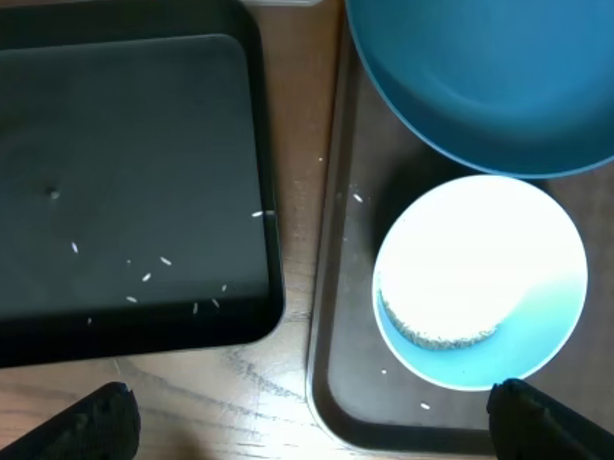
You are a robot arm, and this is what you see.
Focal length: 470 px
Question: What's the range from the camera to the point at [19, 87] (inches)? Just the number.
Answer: 10.9

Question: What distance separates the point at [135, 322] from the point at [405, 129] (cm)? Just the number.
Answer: 20.7

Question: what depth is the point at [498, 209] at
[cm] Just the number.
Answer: 27.1

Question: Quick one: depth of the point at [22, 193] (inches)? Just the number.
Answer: 11.2

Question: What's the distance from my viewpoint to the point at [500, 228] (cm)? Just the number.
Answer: 28.3

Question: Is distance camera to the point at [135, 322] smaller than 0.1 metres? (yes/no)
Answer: no

